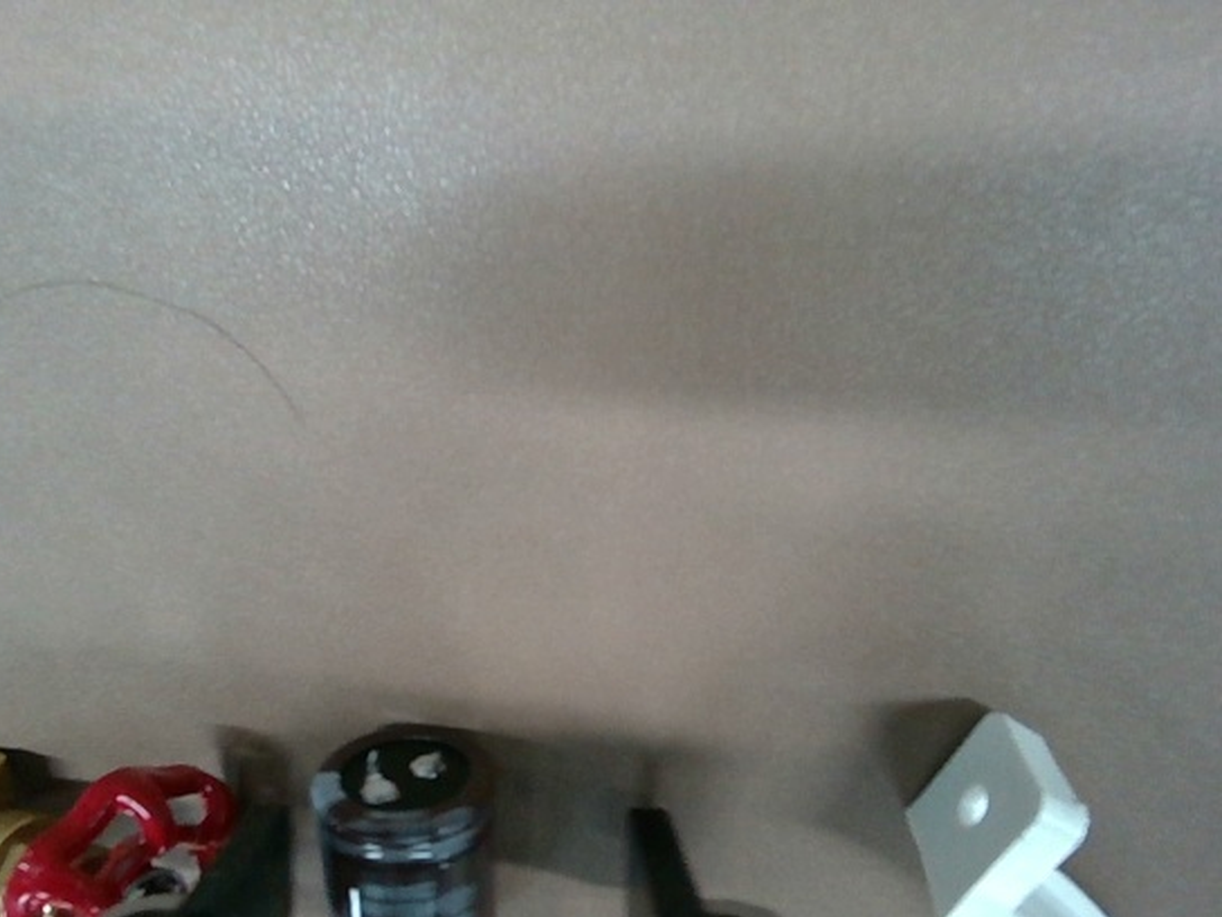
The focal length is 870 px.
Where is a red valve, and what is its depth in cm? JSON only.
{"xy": [61, 877], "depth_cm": 13.1}
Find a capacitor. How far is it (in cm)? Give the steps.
Position in the image: (400, 796)
Endpoints: (325, 886), (492, 884)
Size in pixels = sqrt((492 - 325)**2 + (886 - 884)**2) = 167 px
True size ~ 2.7 cm
Depth = focal length * true size / size in pixels = 870 * 2.7 / 167 = 14.1 cm
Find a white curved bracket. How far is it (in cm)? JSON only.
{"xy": [1000, 819], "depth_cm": 12.1}
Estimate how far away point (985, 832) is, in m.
0.123
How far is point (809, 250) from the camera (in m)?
0.119
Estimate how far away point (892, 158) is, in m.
0.114
